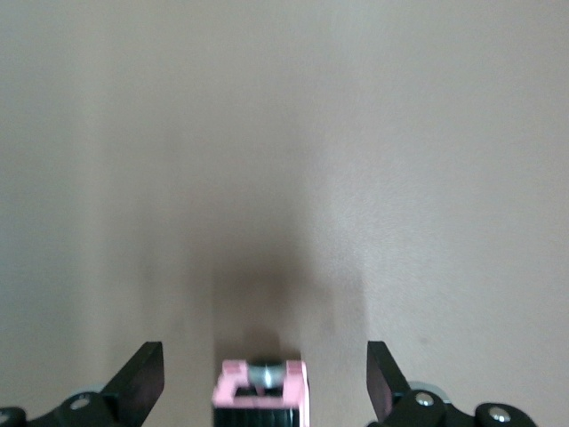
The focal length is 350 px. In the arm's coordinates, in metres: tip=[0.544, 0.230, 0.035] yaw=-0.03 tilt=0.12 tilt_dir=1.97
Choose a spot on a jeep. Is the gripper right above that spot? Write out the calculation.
Jeep: pixel (260, 393)
Where the gripper would land: (273, 323)
Error right in the picture ~ -0.004 m
Error up in the picture ~ -0.026 m
Picture right, in the arm's axes = (cos(yaw), sin(yaw)) = (cos(-0.03), sin(-0.03)) = (1.000, -0.030)
Picture up, in the arm's axes = (-sin(yaw), cos(yaw)) = (0.030, 1.000)
Move = error right * picture right + error up * picture up = -0.004 * (1.000, -0.030) + (-0.026) * (0.030, 1.000) = (-0.005, -0.026) m
Goal = tip + move = (0.544, 0.230) + (-0.005, -0.026) = (0.539, 0.204) m
Distance to move = sqrt((-0.005)**2 + (-0.026)**2) = 0.026 m
Lined up (within 0.02 m)? 0.026 >= 0.02, so no
